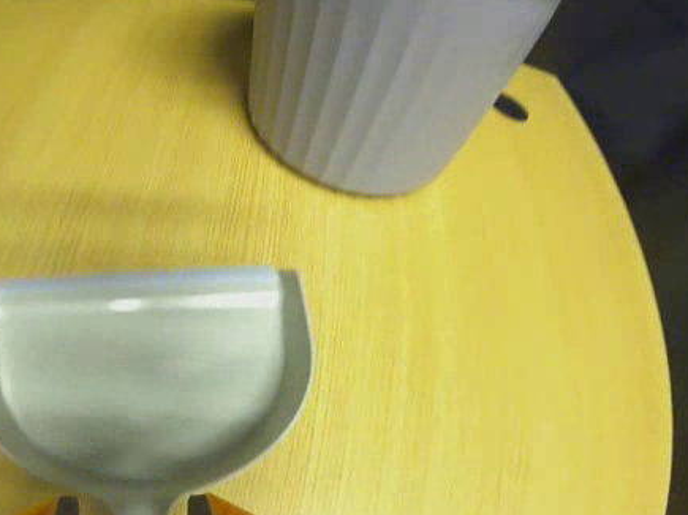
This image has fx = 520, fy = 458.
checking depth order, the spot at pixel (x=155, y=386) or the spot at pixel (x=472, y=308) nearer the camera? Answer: spot at pixel (x=155, y=386)
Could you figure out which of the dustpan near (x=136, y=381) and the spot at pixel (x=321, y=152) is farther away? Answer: spot at pixel (x=321, y=152)
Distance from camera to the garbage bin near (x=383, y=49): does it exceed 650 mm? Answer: Nope
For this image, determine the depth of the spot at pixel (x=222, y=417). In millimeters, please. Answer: 267
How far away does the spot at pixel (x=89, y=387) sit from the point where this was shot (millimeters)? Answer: 249
